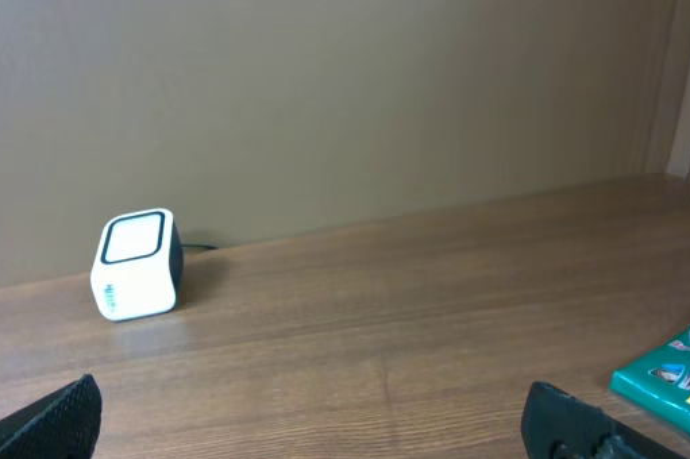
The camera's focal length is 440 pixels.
What's the approach distance from the fingertips to the packet? Give it in millimetres.
Answer: Approximately 150 millimetres
Could you work out how far sideways the hand has to go to line up with the packet? Give it in millimetres.
Answer: 243 millimetres right
